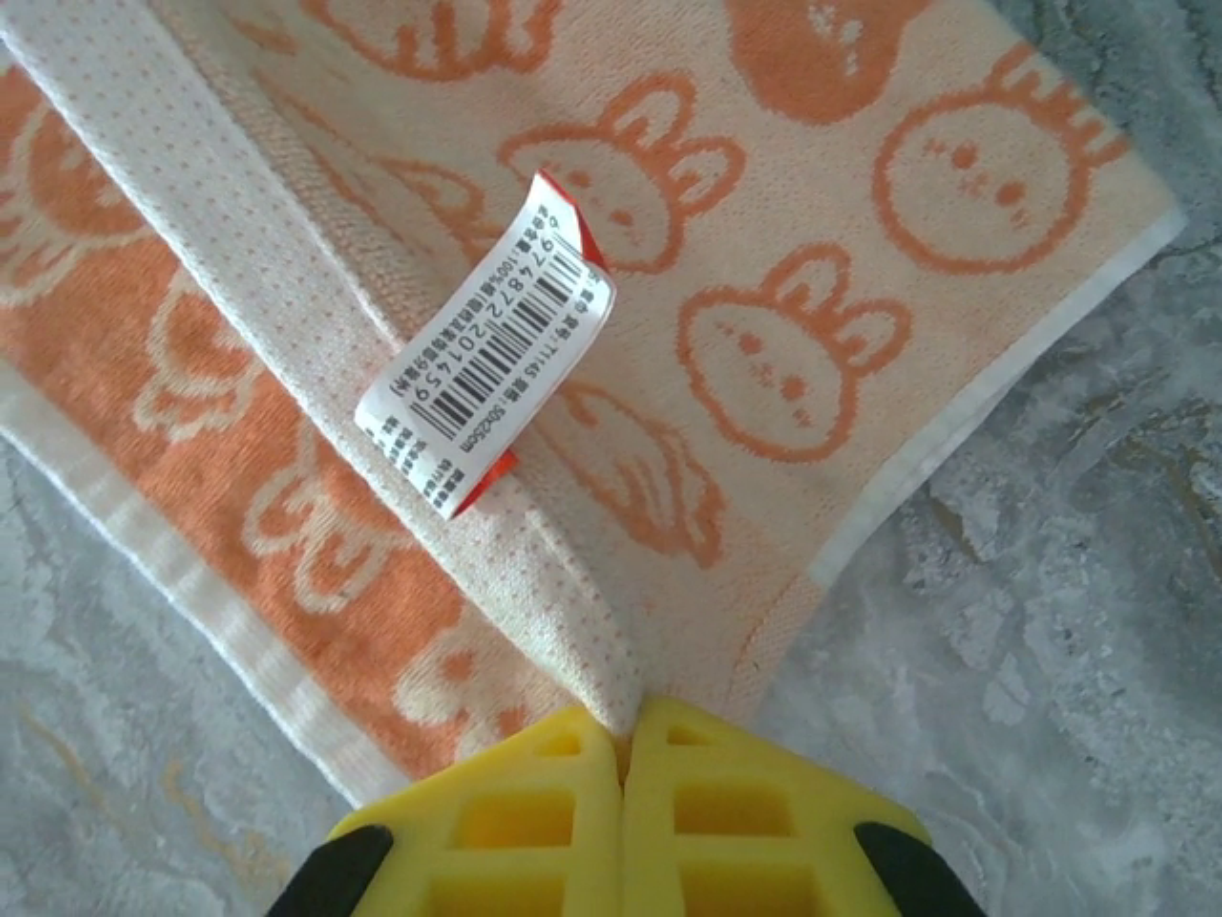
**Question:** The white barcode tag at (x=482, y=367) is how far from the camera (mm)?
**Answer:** 80 mm

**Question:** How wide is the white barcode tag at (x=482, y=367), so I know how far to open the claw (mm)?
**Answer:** 15 mm

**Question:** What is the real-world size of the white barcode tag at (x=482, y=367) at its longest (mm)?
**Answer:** 32 mm

